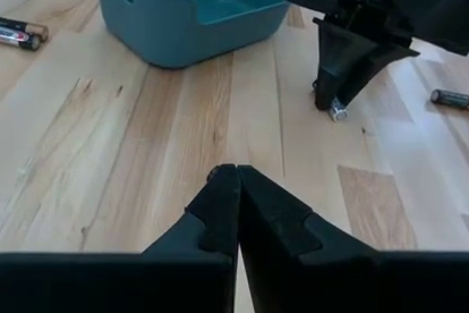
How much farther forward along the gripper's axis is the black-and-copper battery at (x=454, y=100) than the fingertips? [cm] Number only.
25
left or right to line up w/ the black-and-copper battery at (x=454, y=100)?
right
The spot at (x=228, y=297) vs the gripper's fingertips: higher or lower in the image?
lower
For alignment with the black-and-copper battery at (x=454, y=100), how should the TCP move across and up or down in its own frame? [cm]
right 24, down 5
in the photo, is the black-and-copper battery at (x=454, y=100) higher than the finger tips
yes
